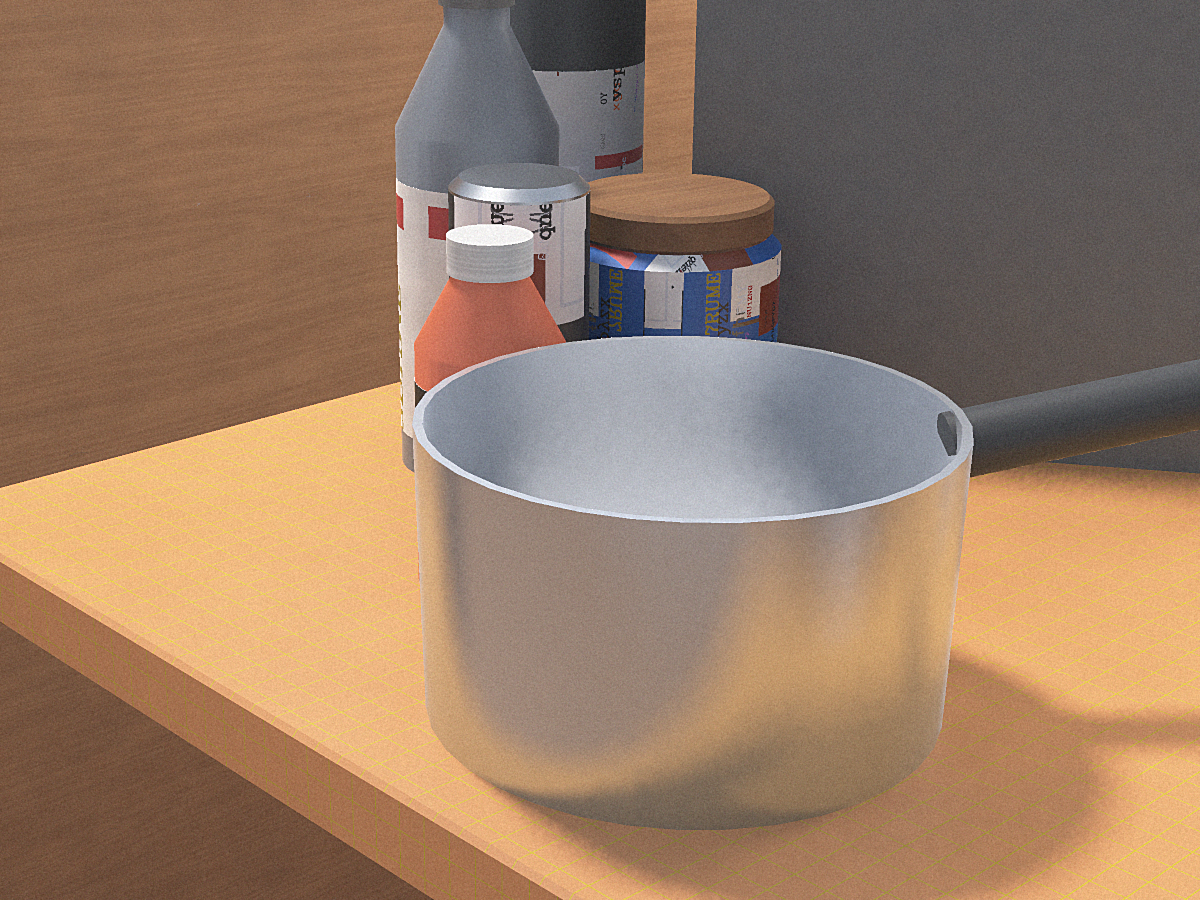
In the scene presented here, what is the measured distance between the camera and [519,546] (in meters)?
0.555

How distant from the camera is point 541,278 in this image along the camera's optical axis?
73.7cm

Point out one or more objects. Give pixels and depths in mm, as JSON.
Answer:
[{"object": "pot", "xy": [710, 612], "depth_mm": 545}]

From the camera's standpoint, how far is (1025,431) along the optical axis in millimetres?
618

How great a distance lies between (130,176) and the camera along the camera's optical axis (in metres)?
1.156

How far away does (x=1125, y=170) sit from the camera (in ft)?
2.647

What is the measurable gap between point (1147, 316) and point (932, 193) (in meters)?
0.102

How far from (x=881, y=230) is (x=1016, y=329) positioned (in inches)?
2.75

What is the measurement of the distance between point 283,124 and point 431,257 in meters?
0.463

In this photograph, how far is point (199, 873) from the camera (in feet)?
4.359

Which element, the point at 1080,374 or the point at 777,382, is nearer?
the point at 777,382

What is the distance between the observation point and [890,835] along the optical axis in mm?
569

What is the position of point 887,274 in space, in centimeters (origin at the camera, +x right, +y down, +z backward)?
(12.0, -7.3, -83.8)

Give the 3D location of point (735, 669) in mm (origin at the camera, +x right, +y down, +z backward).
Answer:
(37, 60, -551)

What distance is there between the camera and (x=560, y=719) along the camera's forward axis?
1.862 feet

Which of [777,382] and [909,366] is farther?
[909,366]

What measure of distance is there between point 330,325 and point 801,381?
25.60 inches

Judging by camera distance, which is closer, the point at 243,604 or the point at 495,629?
the point at 495,629
